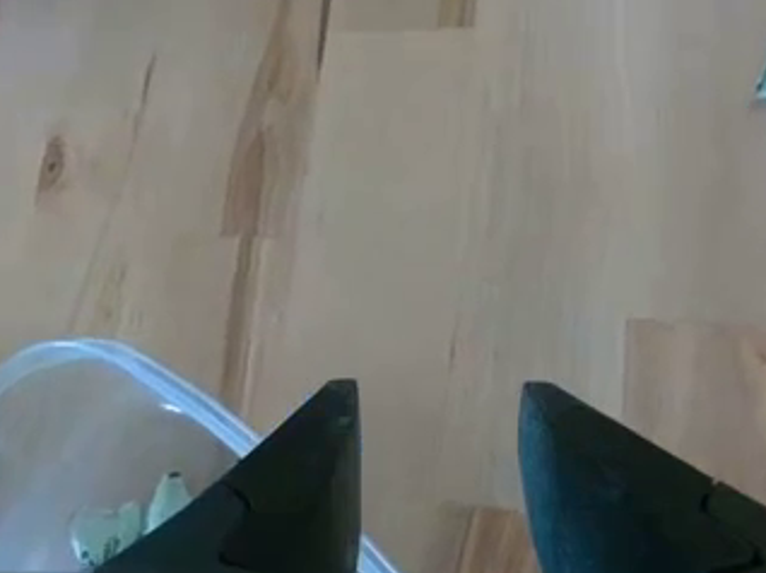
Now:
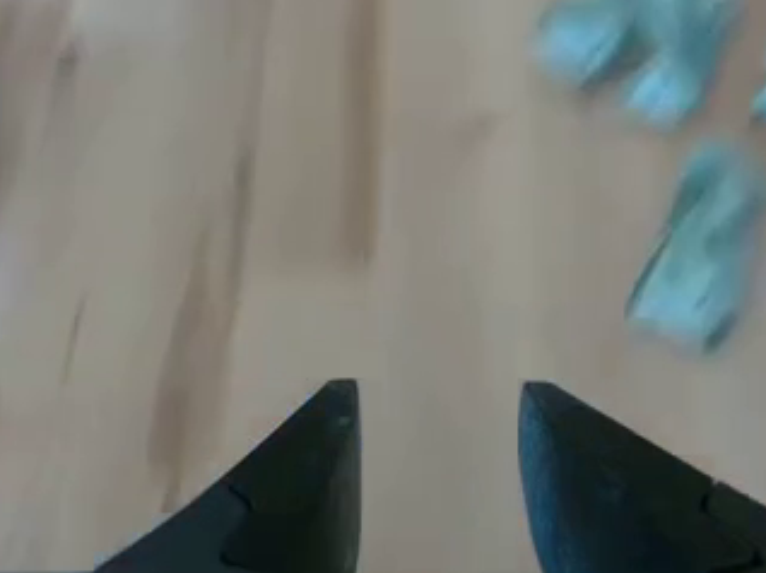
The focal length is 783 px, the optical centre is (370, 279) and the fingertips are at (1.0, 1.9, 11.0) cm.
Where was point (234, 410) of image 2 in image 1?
[313, 187]
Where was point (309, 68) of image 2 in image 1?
out of view
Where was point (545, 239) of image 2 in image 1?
[672, 8]
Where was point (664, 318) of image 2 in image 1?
out of view
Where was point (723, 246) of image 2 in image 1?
out of view
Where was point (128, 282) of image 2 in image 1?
[205, 39]
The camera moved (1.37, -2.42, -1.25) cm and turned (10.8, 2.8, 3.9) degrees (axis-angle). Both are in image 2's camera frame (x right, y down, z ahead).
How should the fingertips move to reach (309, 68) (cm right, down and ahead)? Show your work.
Same point in image 1: out of view, so can't triangulate
Estimated depth ≈ 27.7 cm
Right of the camera = (x - centre x) * depth / focal length = (309 - 370) * 27.7 / 783 = -2.2 cm
Down from the camera = (y - centre y) * depth / focal length = (68 - 279) * 27.7 / 783 = -7.5 cm
From the fingertips = (right, down, depth) - fingertips = (-2.2, -7.5, 27.7) - (1.0, 1.9, 11.0) = (-3.2, -9.4, 16.7) cm
Between the fingers? no
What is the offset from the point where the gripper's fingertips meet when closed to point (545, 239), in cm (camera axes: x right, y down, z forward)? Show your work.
Same point in image 1: (672, 8)
Lens distortion: small
Without the rotation = (672, 8) rotated by (-10.8, -2.8, -3.9) degrees = (603, 151)
Disparity in y = 151 - 239 = -88 px
Pixels from centre = 151 - 279 = -128 px
Depth = (focal length * move down - pixels from centre * move ahead) / disparity = (783 * (-2.42) - (-128) * (-1.25)) / (-88) = (-1894.86 - 160) / (-88) = -2054.86 / (-88) = 23.4 cm
Right of the camera = (x - centre x) * depth / focal length = (545 - 370) * 23.4 / 783 = 5.2 cm
Down from the camera = (y - centre y) * depth / focal length = (239 - 279) * 23.4 / 783 = -1.2 cm
From the fingertips = (right, down, depth) - fingertips = (5.2, -1.2, 23.4) - (1.0, 1.9, 11.0) = (4.2, -3.1, 12.4) cm
Between the fingers? no
